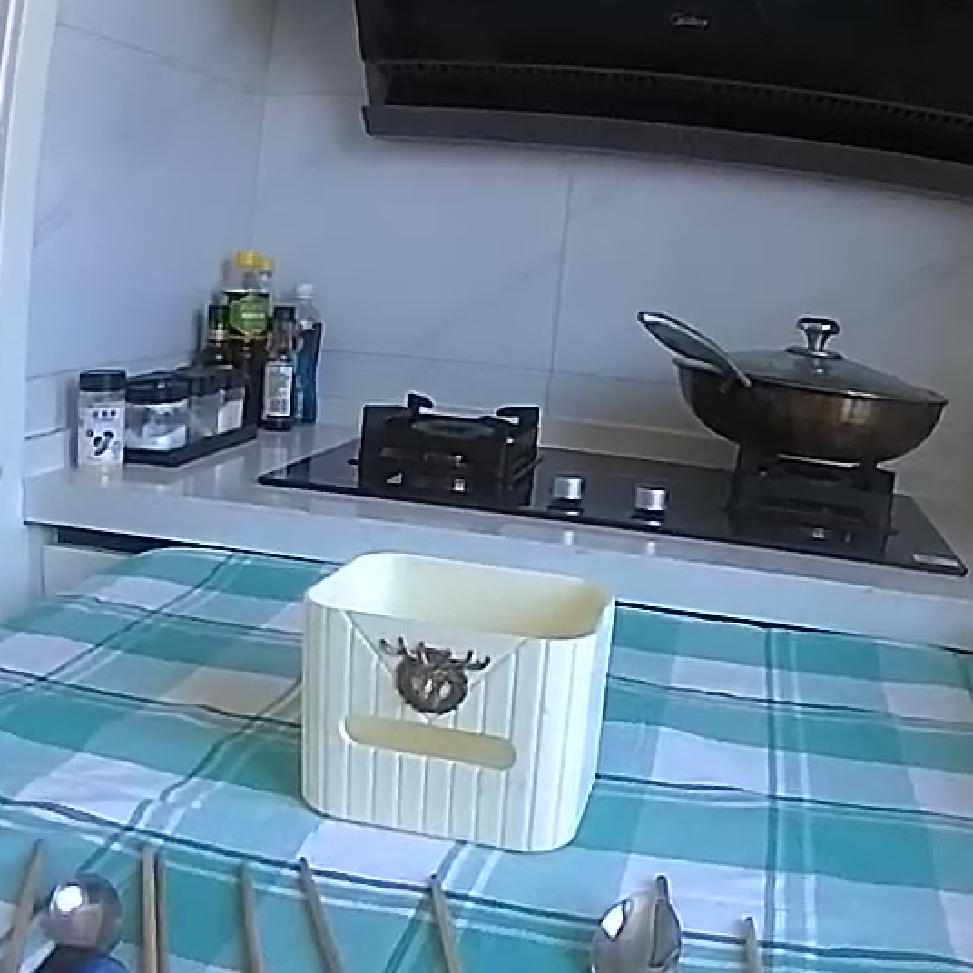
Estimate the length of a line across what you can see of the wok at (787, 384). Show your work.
Real span ≈ 29.7 cm
Opposite edges: (678, 370), (944, 405)
Span in the image = √((944 - 678)² + (405 - 370)²) = 268 px
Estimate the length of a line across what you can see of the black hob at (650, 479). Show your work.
Real span ≈ 70.2 cm
Opposite edges: (359, 441), (927, 516)
Span in the image = √((927 - 359)² + (516 - 441)²) = 573 px
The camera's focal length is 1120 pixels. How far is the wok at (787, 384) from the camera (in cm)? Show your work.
Depth = focal length × real span / span in the image = 1120 × 29.7 / 268 = 124.1 cm
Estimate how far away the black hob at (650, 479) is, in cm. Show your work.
Depth = focal length × real span / span in the image = 1120 × 70.2 / 573 = 137.2 cm
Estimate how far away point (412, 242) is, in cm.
153.2
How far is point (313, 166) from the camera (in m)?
1.517
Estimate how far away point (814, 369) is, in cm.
119.4
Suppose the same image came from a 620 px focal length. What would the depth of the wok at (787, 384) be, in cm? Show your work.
Depth = focal length × real span / span in the image = 620 × 29.7 / 268 = 68.7 cm
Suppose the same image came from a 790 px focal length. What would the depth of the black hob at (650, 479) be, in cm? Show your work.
Depth = focal length × real span / span in the image = 790 × 70.2 / 573 = 96.8 cm
